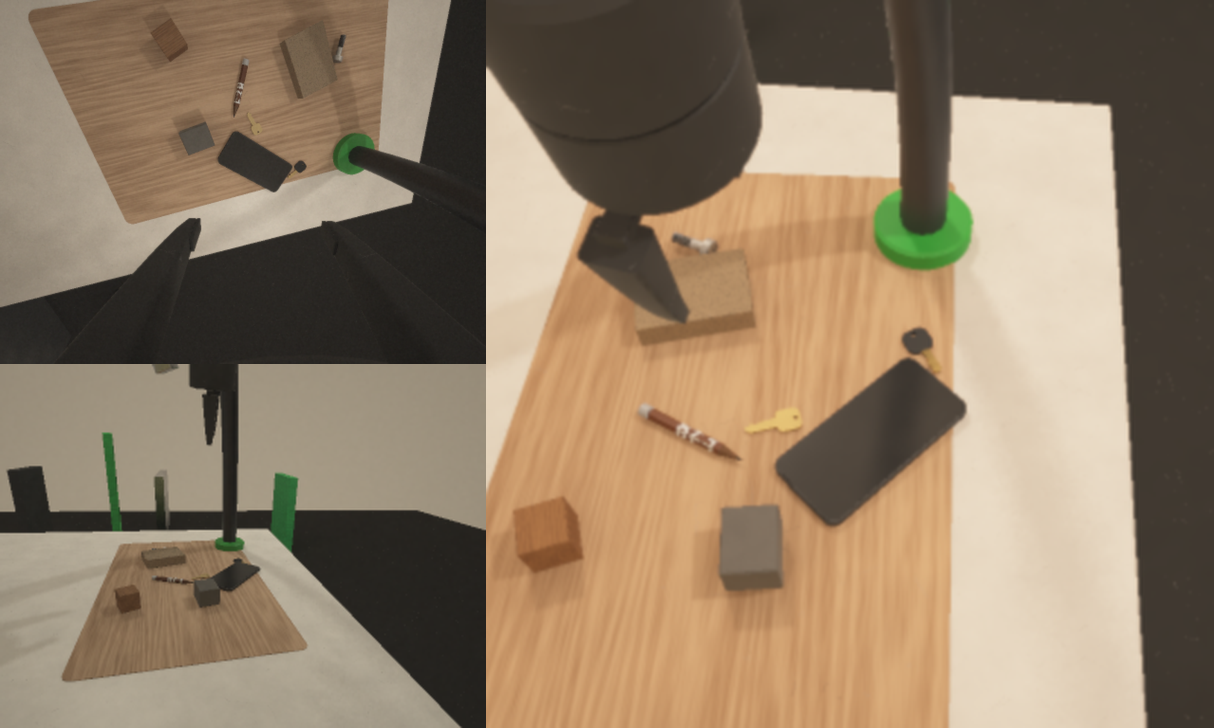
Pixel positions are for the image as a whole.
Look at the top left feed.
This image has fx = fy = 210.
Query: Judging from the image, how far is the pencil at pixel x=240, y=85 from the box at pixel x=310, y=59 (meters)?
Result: ~0.126m
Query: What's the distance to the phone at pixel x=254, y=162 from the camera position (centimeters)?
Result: ~41.7cm
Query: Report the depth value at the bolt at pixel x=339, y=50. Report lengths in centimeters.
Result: ~37.1cm
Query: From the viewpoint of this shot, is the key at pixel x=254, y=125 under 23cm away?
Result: no
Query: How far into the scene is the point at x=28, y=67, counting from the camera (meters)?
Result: ~0.303m
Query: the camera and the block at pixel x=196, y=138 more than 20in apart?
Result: no
